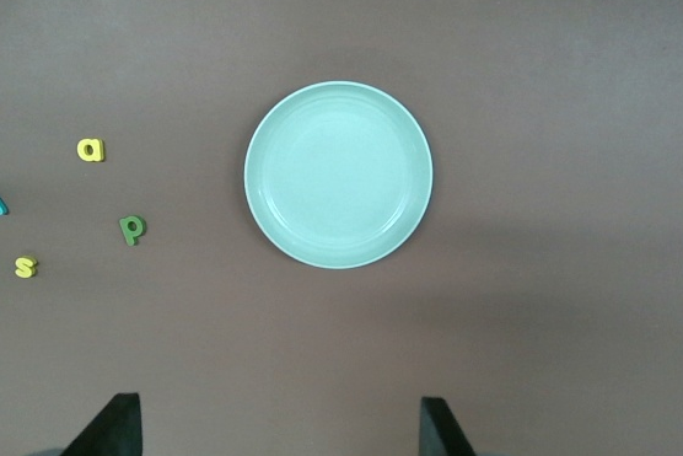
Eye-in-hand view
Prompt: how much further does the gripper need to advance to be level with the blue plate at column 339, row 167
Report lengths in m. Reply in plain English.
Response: 0.368 m in the pointing direction.

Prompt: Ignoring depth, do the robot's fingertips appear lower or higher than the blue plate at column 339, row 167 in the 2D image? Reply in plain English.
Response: In the 2D image, the robot's fingertips appear lower than the blue plate at column 339, row 167.

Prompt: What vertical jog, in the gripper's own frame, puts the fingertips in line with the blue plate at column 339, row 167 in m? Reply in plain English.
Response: Should be 0.090 m up.

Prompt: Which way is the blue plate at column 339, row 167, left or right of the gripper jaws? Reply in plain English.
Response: Right, that's it.

